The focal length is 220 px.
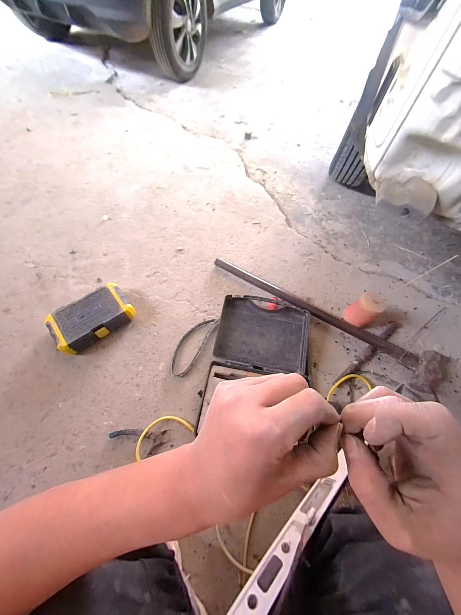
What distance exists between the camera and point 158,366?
70.7 centimetres

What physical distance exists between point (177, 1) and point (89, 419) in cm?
252.4

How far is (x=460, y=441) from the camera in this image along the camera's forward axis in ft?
0.386

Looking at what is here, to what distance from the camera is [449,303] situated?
0.921 meters

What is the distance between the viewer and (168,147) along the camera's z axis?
1.373 metres

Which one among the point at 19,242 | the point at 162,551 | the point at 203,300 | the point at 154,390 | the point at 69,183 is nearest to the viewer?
the point at 162,551

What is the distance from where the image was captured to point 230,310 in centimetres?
75.6

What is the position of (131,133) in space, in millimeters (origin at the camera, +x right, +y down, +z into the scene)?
(-632, -1111, 1399)

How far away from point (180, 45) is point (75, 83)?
85.5 centimetres

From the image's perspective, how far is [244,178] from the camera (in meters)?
1.241

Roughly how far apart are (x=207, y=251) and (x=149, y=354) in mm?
495

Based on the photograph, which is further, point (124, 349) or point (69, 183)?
point (69, 183)

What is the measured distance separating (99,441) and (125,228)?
0.843 m

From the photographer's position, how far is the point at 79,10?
147.8 centimetres

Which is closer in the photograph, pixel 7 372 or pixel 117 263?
pixel 7 372

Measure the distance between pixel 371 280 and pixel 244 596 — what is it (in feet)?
3.395

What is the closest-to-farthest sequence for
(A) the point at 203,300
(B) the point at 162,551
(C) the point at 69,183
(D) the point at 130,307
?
1. (B) the point at 162,551
2. (D) the point at 130,307
3. (A) the point at 203,300
4. (C) the point at 69,183

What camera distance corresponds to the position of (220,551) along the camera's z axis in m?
0.511

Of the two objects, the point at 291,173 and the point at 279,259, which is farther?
the point at 291,173

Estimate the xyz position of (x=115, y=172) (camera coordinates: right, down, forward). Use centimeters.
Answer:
(-64.8, -76.0, 123.6)

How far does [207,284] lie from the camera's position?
2.859 ft

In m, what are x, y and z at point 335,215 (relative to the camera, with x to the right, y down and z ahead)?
(0.556, -0.488, 1.163)

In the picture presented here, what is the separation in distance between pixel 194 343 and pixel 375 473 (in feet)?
2.091
